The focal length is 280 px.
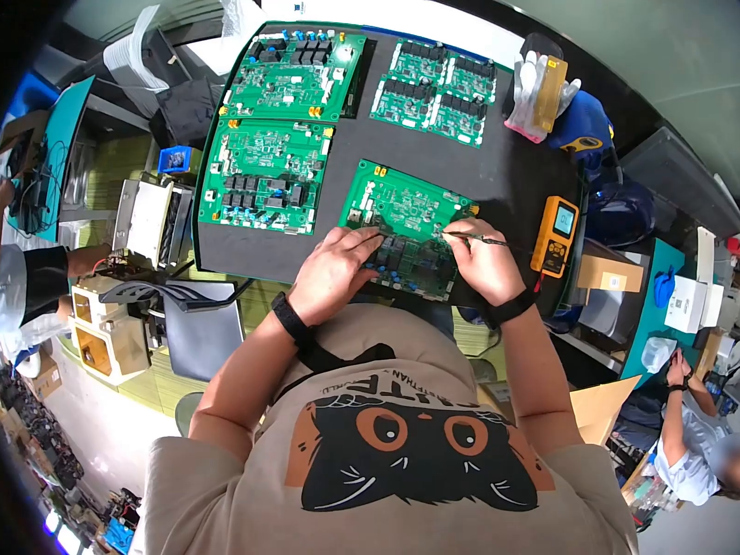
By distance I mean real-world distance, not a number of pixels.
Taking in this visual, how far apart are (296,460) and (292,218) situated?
0.34 meters

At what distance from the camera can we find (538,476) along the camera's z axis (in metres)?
0.16

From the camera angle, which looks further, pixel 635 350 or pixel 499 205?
pixel 635 350

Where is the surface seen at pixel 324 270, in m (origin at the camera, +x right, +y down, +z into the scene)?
(-0.054, -0.008, 0.333)

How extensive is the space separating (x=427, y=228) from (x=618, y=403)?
0.81 meters

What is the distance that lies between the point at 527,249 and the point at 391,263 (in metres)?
0.25

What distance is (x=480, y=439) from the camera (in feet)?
0.62

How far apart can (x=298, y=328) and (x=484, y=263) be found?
237mm

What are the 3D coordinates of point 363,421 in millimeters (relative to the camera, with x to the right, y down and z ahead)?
(-8, 108, 196)

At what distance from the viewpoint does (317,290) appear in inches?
12.97

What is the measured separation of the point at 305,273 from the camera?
34.8 centimetres

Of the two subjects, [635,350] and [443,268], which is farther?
[635,350]

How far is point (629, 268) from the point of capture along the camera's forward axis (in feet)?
1.85

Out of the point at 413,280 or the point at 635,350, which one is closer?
the point at 413,280

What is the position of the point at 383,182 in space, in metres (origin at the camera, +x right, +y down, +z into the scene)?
(0.018, -0.142, 0.412)

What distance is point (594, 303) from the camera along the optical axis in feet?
3.24

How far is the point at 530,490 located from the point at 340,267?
299mm

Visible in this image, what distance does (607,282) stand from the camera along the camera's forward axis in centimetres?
55.8

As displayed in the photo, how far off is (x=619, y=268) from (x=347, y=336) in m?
0.75

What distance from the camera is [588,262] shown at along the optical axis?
53.8 cm

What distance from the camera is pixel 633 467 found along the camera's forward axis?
41.20 inches
